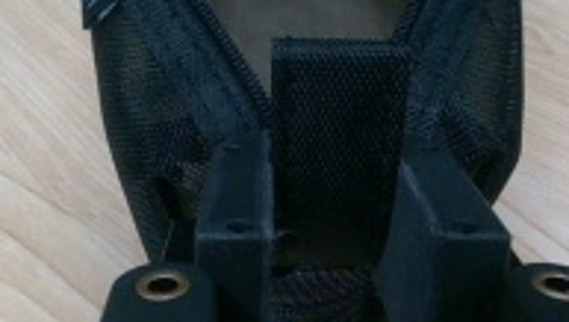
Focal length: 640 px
What's the range from the camera to the pouch near 154,84? Answer in cm.
10.3 cm
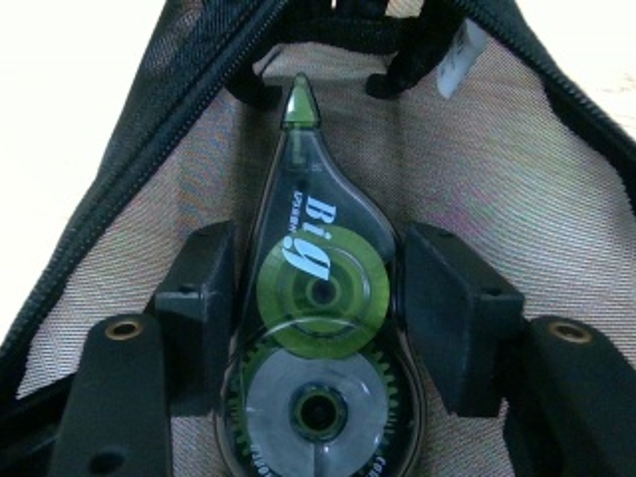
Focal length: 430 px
What's the range from the camera to the surface at 289,150? Answer in cm.
9.7 cm
